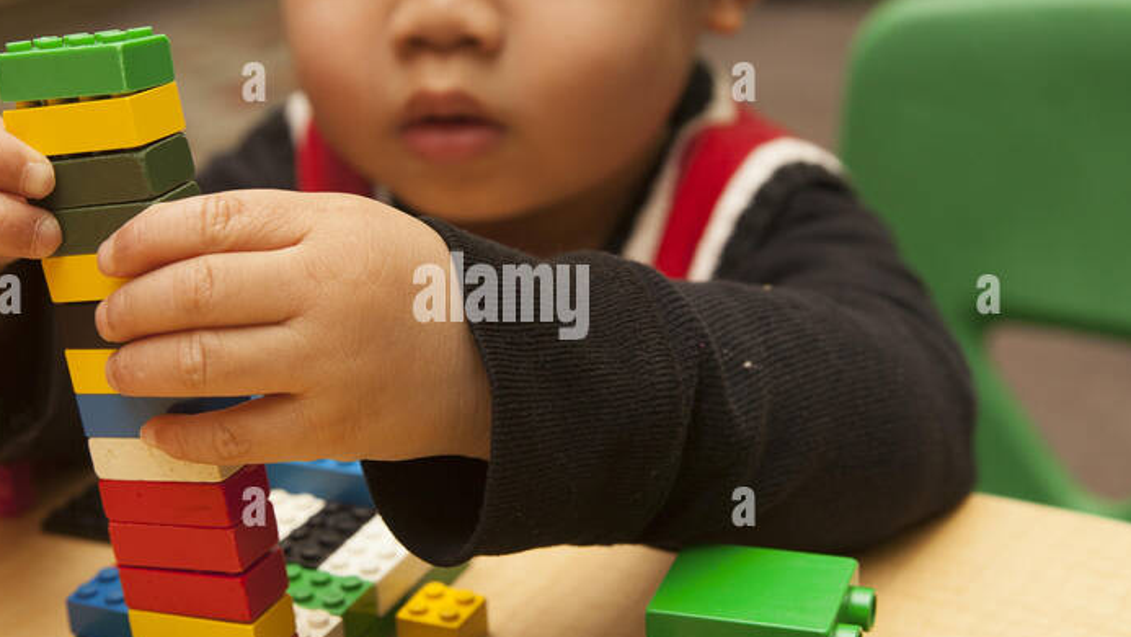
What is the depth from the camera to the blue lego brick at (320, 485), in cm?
58.5
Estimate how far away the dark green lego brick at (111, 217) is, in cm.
41.2
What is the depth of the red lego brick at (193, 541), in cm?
44.9
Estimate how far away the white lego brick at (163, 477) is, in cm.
43.9
